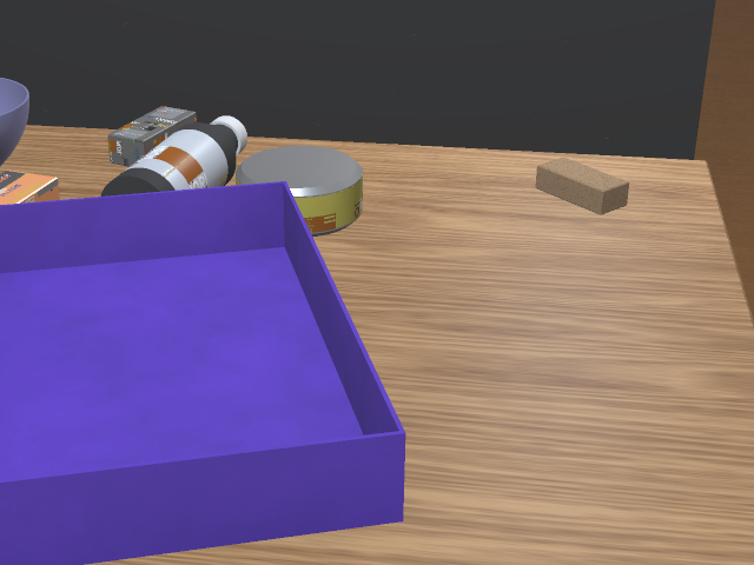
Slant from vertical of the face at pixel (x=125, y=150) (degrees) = 0
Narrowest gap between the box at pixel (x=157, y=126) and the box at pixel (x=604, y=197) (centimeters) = 27
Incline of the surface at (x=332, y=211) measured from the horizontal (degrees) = 90
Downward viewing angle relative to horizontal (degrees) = 27
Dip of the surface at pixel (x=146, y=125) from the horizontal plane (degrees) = 0
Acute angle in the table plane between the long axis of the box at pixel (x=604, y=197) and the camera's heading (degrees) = 40
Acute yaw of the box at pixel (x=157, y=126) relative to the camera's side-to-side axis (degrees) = 65
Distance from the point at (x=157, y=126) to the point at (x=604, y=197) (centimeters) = 33
